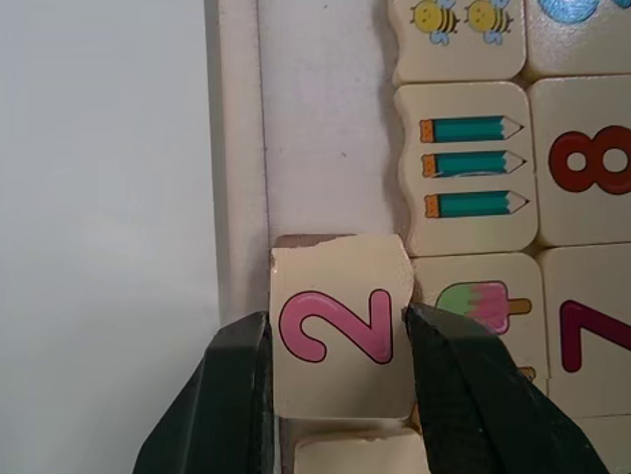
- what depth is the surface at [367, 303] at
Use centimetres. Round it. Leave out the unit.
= 10
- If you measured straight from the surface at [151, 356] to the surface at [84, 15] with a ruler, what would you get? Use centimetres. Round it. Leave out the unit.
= 7
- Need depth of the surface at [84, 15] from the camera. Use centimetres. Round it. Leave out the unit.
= 12
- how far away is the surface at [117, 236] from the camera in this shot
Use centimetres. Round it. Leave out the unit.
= 11
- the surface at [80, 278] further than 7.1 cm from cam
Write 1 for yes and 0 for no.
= 1
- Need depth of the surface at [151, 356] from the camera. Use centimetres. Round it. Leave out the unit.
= 11
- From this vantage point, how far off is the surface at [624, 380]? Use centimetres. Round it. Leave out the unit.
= 11
